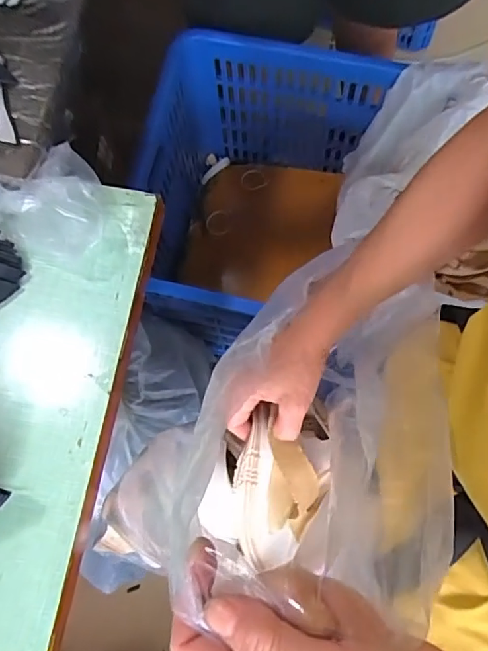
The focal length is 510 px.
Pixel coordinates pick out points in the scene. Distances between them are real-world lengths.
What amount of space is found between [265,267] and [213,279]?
106 mm

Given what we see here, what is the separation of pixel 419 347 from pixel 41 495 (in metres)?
0.36

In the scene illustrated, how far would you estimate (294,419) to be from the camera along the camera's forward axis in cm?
42.6

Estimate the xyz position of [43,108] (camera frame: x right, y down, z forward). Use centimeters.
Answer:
(-19.8, -21.1, 52.6)

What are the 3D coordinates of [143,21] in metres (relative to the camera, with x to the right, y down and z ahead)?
(-0.226, -0.669, 1.202)

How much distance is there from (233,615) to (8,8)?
0.63 metres

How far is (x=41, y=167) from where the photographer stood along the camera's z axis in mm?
528

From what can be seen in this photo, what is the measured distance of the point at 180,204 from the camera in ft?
2.99

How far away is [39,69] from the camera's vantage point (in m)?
0.54

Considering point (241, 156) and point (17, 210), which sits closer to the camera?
point (17, 210)

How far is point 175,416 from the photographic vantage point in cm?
73.5

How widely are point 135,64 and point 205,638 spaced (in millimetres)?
1414

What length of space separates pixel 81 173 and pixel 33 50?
13.3 cm

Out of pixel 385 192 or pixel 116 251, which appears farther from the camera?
pixel 385 192

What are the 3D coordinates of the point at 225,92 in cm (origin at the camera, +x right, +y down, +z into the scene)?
(-3.1, -37.7, 87.5)

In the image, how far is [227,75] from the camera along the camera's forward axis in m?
0.84

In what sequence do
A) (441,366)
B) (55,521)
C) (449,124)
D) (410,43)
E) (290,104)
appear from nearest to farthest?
(441,366), (55,521), (449,124), (290,104), (410,43)

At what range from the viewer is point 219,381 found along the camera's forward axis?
1.206ft

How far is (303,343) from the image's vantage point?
415mm

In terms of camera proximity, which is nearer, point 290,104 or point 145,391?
point 145,391

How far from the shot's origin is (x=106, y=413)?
1.655 ft

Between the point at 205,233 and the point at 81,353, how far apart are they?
1.728ft

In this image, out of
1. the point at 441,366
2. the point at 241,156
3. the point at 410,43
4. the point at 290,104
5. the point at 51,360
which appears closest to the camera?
the point at 441,366
